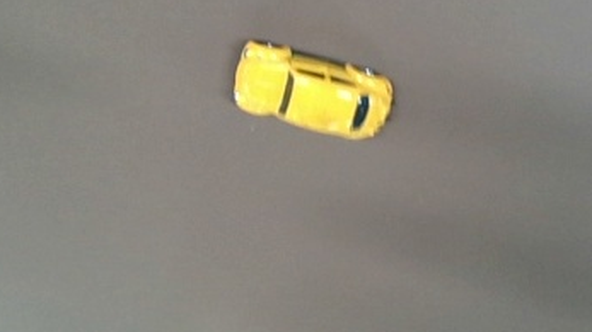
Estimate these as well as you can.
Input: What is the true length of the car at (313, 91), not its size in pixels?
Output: 4.1 inches
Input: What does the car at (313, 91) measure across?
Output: 1.9 inches
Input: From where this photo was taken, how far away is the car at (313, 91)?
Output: 16.6 inches
